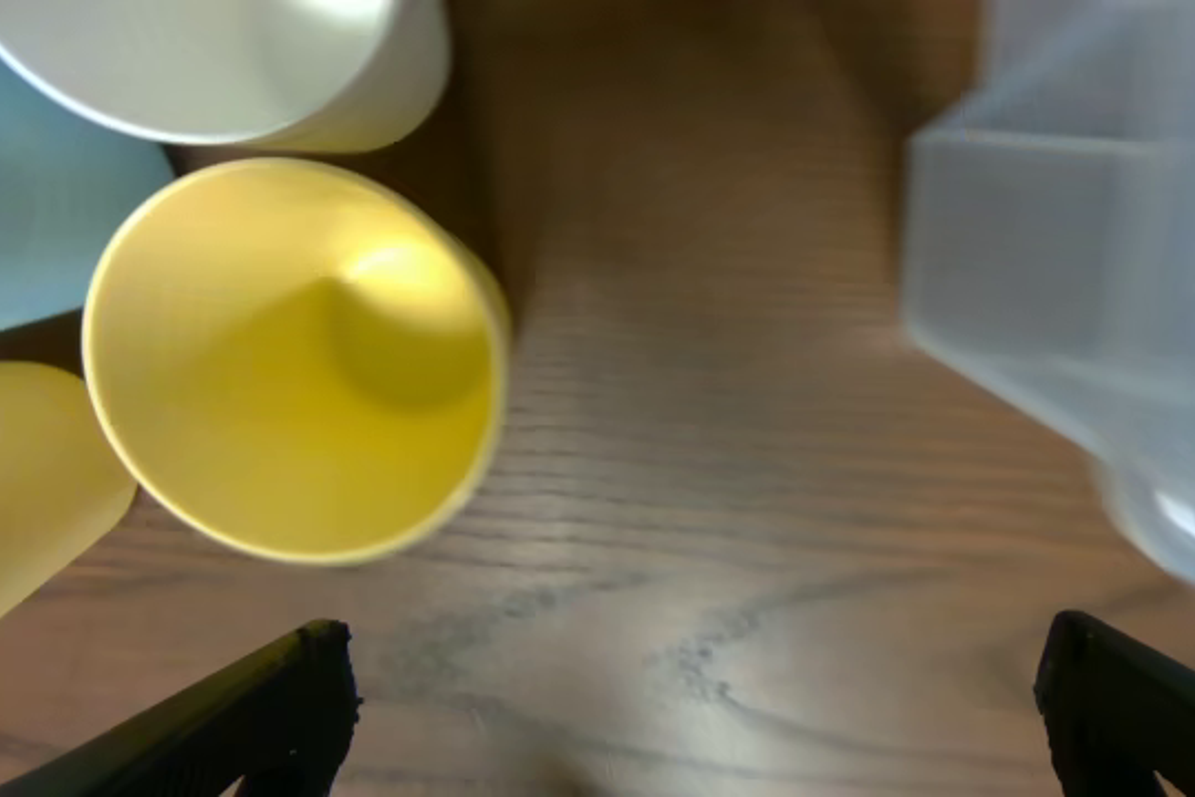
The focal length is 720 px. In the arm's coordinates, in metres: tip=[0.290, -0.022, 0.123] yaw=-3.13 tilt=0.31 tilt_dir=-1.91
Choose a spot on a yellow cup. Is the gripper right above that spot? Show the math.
Yellow cup: at (295, 328)
Where the gripper would land: (632, 434)
Error right in the picture ≈ -0.093 m
Error up in the picture ≈ 0.034 m
Picture right, in the arm's axes = (cos(yaw), sin(yaw)) = (cos(-3.13), sin(-3.13)) = (-1.000, -0.012)
Picture up, in the arm's axes = (-sin(yaw), cos(yaw)) = (0.012, -1.000)
Move = error right · picture right + error up · picture up = -0.093 · (-1.000, -0.012) + 0.034 · (0.012, -1.000) = (0.093, -0.033) m
Target = tip + move = (0.290, -0.022) + (0.093, -0.033) = (0.383, -0.055) m
Distance to move = √(0.093² + (-0.033)²) = 0.099 m
Lined up (within 0.02 m)? 0.099 ≥ 0.02, so no
